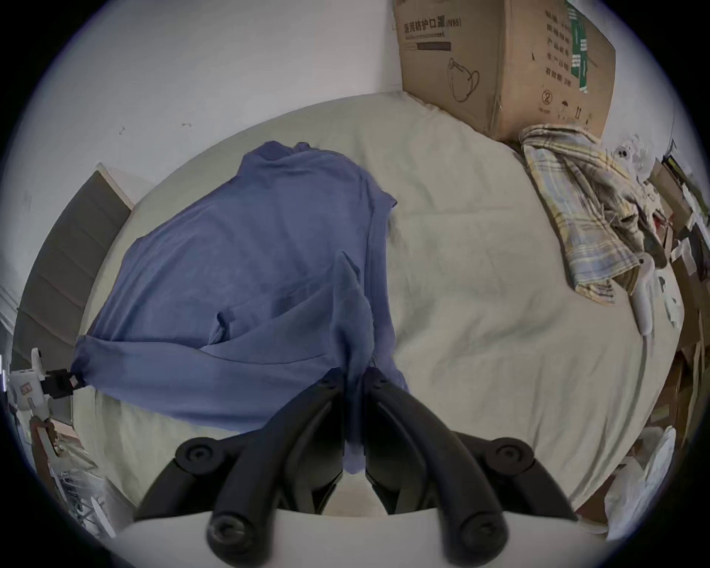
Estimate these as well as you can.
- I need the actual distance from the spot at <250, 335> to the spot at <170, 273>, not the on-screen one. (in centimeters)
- 22.6 centimeters.
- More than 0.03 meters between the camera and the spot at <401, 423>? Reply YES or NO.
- YES.
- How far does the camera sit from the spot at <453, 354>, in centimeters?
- 14.9 centimeters.
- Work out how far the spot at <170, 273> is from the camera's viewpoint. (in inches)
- 10.1 inches.
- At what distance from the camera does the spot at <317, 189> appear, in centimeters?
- 26.7 centimeters.
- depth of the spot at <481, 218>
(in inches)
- 8.3 inches.
